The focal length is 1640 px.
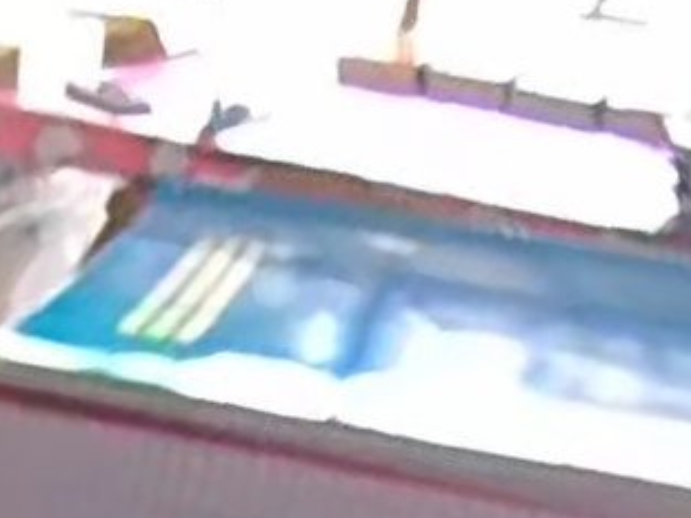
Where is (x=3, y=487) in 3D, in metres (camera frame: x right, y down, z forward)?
(-0.102, 0.068, 0.497)

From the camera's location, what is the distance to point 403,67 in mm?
2853

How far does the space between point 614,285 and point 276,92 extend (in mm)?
2297

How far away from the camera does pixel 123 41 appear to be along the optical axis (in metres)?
2.745

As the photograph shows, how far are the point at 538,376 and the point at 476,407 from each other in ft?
0.088

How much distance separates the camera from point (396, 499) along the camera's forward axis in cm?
46.8

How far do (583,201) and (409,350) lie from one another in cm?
180.6

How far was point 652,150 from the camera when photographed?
88.10 inches

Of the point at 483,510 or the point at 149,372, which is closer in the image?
the point at 483,510

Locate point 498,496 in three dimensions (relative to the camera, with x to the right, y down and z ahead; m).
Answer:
(0.043, 0.067, 0.463)

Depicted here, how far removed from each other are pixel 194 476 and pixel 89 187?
1.984 meters

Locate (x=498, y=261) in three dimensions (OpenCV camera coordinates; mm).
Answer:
(53, 1, 566)

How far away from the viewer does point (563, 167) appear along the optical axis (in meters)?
2.353

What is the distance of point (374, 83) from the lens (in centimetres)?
284.9

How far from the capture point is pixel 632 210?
2267 millimetres

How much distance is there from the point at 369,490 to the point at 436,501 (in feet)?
0.063

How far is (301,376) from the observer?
0.510 meters

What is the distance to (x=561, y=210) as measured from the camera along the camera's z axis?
231.7 cm

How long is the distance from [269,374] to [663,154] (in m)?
1.783
